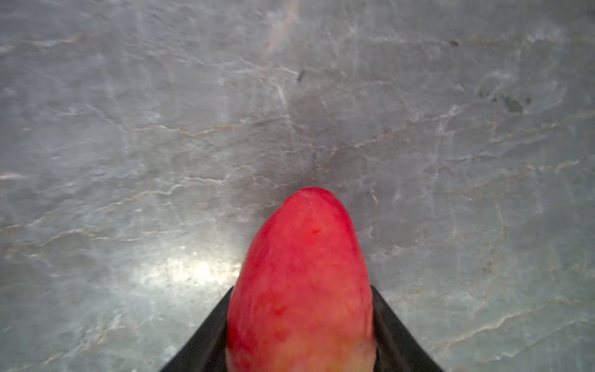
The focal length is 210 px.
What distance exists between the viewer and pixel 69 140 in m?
0.100

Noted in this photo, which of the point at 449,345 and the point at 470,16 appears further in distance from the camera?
the point at 449,345

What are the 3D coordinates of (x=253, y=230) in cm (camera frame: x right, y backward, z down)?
(-2.4, -10.9, 2.5)

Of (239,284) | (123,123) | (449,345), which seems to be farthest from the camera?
(449,345)

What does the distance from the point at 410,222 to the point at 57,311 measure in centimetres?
19.2

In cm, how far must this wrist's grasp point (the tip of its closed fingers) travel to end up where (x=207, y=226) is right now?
5.6

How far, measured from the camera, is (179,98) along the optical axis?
9.9 cm

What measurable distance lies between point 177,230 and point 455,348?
16.9 centimetres

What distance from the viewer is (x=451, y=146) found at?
0.352ft

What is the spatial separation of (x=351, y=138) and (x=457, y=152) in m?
0.056

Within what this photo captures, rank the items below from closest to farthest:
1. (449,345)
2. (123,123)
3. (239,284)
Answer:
(239,284) → (123,123) → (449,345)

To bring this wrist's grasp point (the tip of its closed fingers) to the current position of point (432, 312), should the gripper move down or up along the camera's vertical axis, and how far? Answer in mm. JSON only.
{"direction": "down", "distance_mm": 20}

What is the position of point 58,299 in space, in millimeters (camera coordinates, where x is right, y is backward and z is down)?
(-127, -109, 59)

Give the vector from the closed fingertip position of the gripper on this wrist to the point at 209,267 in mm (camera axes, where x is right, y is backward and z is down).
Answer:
(-47, -16, -7)

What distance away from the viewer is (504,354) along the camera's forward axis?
12.4 cm

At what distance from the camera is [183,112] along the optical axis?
0.100 meters

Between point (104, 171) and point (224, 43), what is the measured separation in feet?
0.270

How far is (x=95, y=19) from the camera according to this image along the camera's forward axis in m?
0.094

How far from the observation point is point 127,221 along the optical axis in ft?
0.347

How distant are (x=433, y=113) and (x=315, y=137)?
0.060 meters

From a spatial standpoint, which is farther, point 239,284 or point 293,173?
point 293,173

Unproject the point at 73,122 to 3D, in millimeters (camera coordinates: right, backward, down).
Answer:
(-107, -99, -25)

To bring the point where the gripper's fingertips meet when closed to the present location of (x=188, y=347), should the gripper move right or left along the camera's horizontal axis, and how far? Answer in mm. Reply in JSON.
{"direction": "left", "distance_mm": 34}

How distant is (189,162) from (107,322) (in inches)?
3.70

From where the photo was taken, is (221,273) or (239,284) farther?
(221,273)

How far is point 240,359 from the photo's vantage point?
2.51 inches

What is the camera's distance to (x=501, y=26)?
0.332ft
